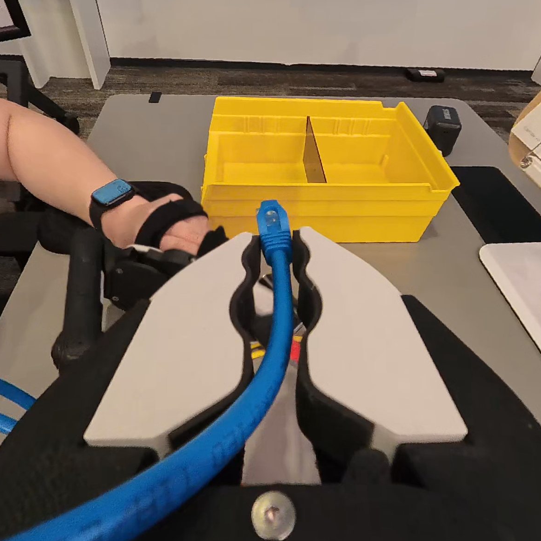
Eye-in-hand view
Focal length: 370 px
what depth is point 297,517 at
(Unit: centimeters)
Around 5.2 centimeters.

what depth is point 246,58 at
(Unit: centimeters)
Around 270.8 centimeters.

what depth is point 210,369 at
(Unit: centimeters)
Around 7.7 centimeters.

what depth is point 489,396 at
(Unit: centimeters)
Around 7.0 centimeters.

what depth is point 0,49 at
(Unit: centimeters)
Around 229.4 centimeters.

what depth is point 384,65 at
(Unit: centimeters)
Around 283.2 centimeters.

